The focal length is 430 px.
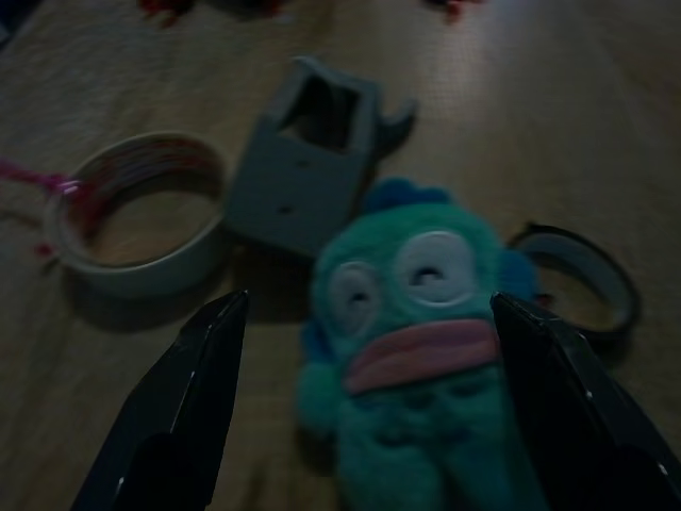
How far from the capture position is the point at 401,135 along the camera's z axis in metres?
0.226

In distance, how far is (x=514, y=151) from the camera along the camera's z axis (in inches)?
8.37

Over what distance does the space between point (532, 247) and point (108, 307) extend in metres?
0.184

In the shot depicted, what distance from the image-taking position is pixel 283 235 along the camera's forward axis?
0.161 m

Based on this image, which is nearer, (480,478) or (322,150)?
(480,478)

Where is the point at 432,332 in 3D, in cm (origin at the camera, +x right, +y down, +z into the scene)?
(2.5, 2.1, 11.7)

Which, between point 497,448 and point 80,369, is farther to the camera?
point 80,369

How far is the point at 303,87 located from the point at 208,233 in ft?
0.260

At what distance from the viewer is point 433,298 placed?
0.400ft

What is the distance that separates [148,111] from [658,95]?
29.0 cm

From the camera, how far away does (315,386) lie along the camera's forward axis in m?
0.134

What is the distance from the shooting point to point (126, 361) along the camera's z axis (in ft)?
0.561

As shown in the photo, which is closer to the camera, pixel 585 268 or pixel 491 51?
pixel 585 268

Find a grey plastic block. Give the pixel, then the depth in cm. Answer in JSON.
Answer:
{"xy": [309, 160], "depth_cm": 17.2}

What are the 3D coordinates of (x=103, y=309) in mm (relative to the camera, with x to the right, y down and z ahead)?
(-104, 23, 185)

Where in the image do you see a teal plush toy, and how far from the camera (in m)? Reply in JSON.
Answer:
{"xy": [410, 319], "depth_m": 0.122}

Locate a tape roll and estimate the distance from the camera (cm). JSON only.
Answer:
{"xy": [139, 213], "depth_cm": 21.4}

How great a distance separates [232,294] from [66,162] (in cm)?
19.6

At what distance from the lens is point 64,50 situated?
0.993ft

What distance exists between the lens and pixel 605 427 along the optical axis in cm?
6.4
